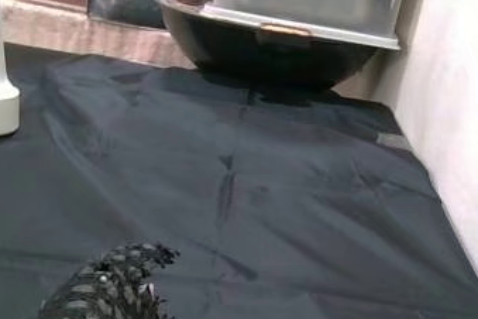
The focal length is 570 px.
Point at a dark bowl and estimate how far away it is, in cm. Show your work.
Location: (272, 54)
Edge pixels: (162, 15), (346, 78)
Span in pixels = √((346 − 162)² + (78 − 15)²) = 194 px
Physical span ≈ 29.7 cm
Depth = focal length × physical span / span in pixels = 570 × 29.7 / 194 = 87.3 cm
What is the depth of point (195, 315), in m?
0.327
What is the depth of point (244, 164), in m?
0.542
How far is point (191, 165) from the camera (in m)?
0.521
